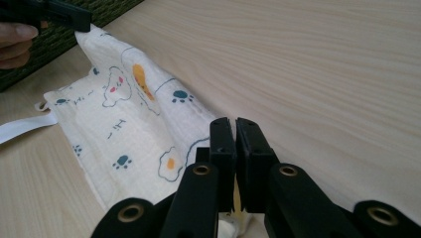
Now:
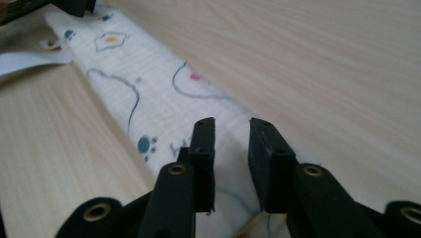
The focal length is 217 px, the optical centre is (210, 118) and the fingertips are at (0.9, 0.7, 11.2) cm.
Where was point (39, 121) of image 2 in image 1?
[23, 185]
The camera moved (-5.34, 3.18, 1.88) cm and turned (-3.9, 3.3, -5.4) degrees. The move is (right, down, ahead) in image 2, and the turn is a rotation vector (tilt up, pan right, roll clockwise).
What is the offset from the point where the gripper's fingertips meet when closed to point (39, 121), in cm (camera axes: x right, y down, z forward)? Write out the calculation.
In image 1: (23, 185)
Lens distortion: small
Without the rotation = (23, 185) rotated by (3.9, -3.3, 5.4) degrees = (-2, 153)
Parallax in x = -2 − 39 = -41 px
Pixels from centre = -2 − 210 = -212 px
Depth = (focal length × move right − pixels from centre × move ahead) ÷ parallax = (217 × (-5.34) − (-212) × 1.88) ÷ (-41) = (-1158.78 − (-398.56)) ÷ (-41) = -760.22 ÷ (-41) = 18.5 cm
Right of the camera ≈ -14.8 cm
Down from the camera ≈ 0.2 cm
Offset = (right, down, depth) − fingertips = (-14.8, 0.2, 18.5) − (0.9, 0.7, 11.2) = (-15.7, -0.5, 7.3) cm
Between the fingers? no
